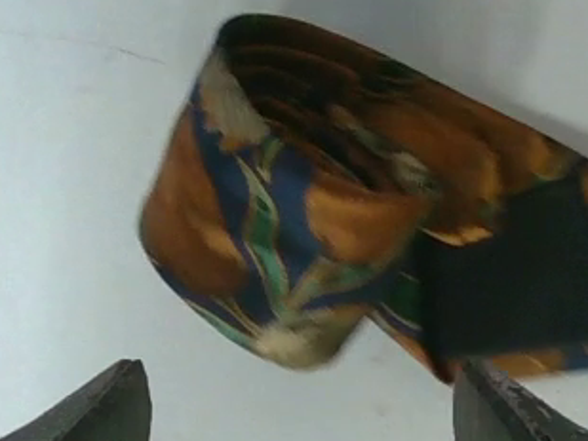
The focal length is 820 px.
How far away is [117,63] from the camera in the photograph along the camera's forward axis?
334mm

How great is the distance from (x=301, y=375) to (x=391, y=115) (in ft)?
0.334

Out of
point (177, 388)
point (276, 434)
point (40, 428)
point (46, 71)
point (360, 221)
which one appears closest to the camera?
point (40, 428)

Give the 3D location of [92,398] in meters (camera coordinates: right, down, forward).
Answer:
(-0.030, 0.026, 0.119)

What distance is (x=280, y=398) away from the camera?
0.976 feet

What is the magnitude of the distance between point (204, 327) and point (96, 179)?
0.080 metres

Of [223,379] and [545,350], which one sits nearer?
[545,350]

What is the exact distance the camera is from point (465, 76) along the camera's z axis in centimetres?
25.6

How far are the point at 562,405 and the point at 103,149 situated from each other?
20.4cm

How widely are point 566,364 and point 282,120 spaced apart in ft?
0.360

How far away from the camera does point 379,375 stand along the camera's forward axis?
27.5 cm

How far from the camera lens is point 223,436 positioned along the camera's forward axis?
0.312 m

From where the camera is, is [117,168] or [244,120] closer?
[244,120]

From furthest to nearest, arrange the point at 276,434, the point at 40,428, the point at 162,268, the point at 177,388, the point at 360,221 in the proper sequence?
the point at 177,388 > the point at 276,434 > the point at 162,268 > the point at 360,221 > the point at 40,428

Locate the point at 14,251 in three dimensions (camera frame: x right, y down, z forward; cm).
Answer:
(-12.7, 1.5, 37.2)

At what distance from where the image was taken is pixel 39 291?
1.194 feet

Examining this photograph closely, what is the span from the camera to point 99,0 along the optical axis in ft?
1.107

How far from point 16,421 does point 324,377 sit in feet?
0.560

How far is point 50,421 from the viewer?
4.40 inches

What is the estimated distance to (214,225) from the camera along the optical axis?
22.4cm

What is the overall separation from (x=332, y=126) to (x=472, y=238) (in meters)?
0.055

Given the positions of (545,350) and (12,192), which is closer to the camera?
(545,350)

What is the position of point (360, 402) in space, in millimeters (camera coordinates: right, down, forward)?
(23, 63, 280)
